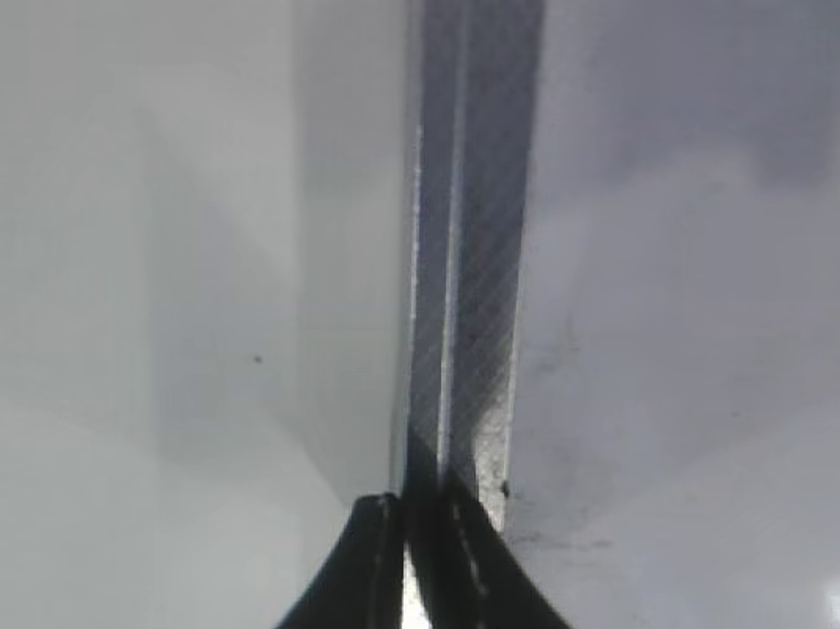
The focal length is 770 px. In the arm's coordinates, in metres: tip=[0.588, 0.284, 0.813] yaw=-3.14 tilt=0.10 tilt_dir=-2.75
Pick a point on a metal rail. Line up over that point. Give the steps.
Metal rail: pixel (474, 236)
Going straight down, the gripper lands at: (416, 551)
Offset right in the picture ≈ 0.007 m
Offset up in the picture ≈ 0.052 m
Picture right, in the arm's axes = (cos(yaw), sin(yaw)) = (cos(-3.14), sin(-3.14)) = (-1.000, -0.002)
Picture up, in the arm's axes = (-sin(yaw), cos(yaw)) = (0.002, -1.000)
Move = offset right × picture right + offset up × picture up = 0.007 × (-1.000, -0.002) + 0.052 × (0.002, -1.000) = (-0.007, -0.052) m
New position = tip + move = (0.588, 0.284) + (-0.007, -0.052) = (0.581, 0.232) m
Length of the move = √((-0.007)² + (-0.052)²) = 0.052 m
Already lined up (within 0.02 m)? 0.052 ≥ 0.02, so no
